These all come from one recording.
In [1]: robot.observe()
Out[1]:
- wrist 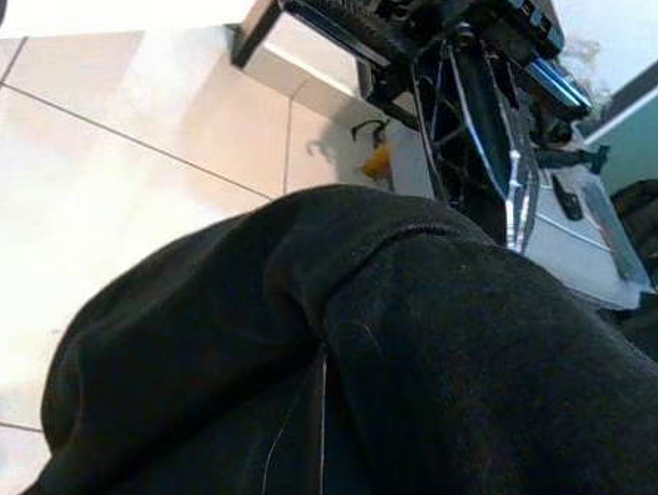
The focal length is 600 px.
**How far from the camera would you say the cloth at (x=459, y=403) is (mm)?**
That's 68 millimeters.

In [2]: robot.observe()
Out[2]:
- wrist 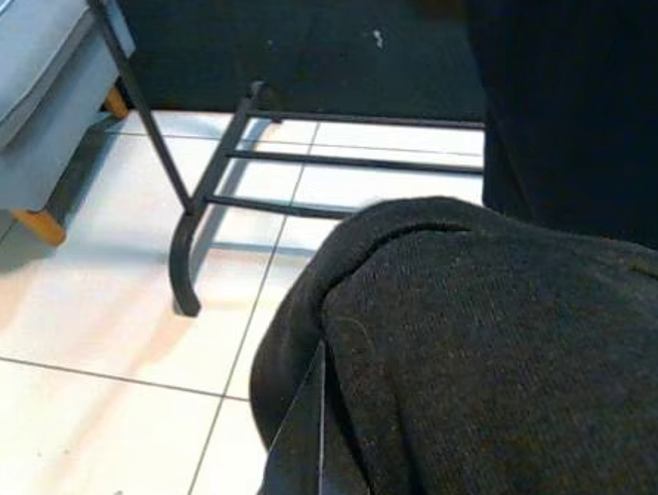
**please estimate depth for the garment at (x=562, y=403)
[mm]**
Roughly 67 millimeters from the viewpoint.

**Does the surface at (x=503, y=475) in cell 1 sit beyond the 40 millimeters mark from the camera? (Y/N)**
Y

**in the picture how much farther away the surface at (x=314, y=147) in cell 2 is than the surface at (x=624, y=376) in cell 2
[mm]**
1076 millimeters more distance.

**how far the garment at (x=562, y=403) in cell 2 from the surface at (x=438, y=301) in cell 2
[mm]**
That's roughly 22 millimeters.

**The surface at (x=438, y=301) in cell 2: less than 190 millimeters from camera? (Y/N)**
Y

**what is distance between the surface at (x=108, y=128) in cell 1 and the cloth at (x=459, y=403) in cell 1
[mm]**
approx 1060 millimeters

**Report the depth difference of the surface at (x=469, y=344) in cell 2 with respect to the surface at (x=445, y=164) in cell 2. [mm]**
I'd say -981 millimeters.

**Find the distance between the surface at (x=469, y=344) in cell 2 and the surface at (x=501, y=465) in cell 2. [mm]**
They're about 16 millimeters apart.

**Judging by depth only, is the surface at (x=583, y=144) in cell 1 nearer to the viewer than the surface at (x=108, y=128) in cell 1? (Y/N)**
N

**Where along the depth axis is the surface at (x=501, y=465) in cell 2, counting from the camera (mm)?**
About 65 millimeters.

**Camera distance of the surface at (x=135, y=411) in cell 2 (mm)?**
It's roughly 864 millimeters from the lens.

